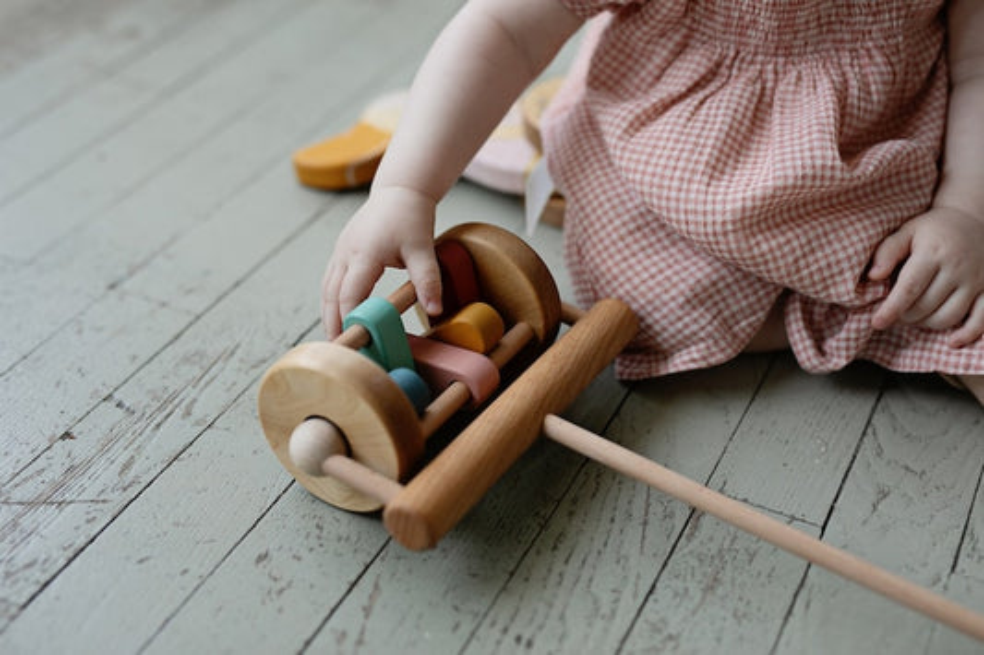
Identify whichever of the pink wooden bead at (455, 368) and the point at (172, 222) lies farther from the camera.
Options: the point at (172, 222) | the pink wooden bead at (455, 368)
the point at (172, 222)
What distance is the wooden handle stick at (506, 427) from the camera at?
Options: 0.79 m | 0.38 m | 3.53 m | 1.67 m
0.79 m
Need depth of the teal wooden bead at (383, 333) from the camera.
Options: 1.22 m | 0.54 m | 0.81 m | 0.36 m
0.81 m
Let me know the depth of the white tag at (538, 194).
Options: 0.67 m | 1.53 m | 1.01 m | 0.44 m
1.01 m
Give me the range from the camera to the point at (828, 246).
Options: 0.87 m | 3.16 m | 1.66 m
0.87 m
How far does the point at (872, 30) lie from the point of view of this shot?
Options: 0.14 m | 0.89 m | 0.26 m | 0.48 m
0.89 m
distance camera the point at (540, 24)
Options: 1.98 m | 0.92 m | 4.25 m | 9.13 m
0.92 m
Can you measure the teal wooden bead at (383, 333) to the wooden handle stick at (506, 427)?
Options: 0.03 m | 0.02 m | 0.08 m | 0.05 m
0.08 m
